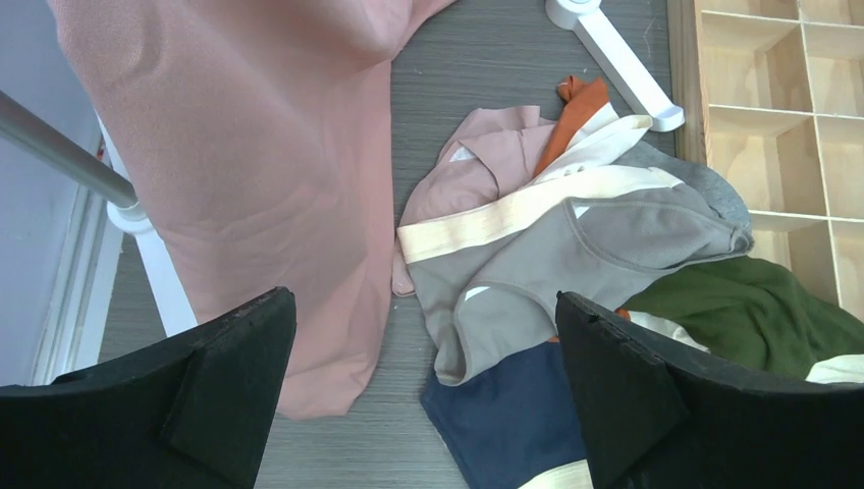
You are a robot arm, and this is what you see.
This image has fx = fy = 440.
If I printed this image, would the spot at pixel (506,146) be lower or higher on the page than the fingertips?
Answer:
In the image, the spot at pixel (506,146) appears higher than the fingertips.
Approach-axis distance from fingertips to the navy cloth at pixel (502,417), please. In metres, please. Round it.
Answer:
0.05 m more.
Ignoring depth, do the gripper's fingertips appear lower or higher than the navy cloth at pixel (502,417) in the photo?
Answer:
The gripper's fingertips are higher in the photo.
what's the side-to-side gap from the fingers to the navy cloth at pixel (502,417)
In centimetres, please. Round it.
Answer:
It comes to 7 cm to the right.
